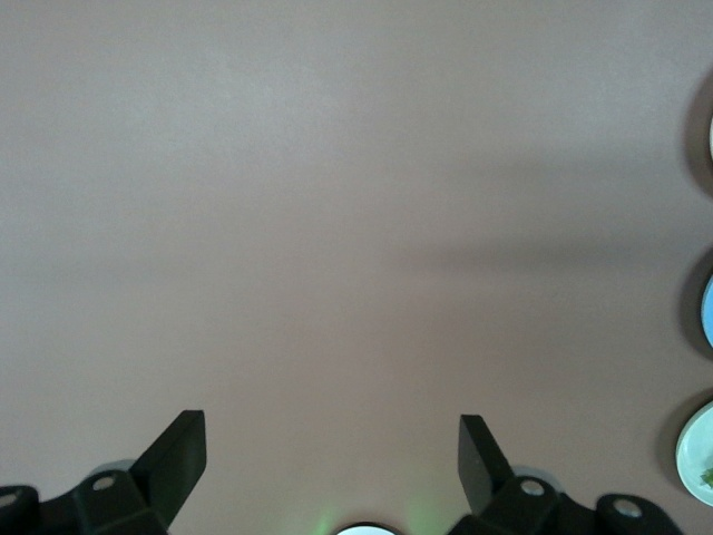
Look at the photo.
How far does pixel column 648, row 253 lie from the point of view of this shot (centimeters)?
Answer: approx. 53.6 centimeters
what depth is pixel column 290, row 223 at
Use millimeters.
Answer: approx. 555 millimeters
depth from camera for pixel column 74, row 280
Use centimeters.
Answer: approx. 60.0 centimeters
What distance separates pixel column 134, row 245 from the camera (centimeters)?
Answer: approx. 57.8 centimeters
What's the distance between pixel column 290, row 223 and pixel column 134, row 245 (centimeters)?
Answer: approx. 21.7 centimeters
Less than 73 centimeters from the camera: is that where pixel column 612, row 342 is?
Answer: yes
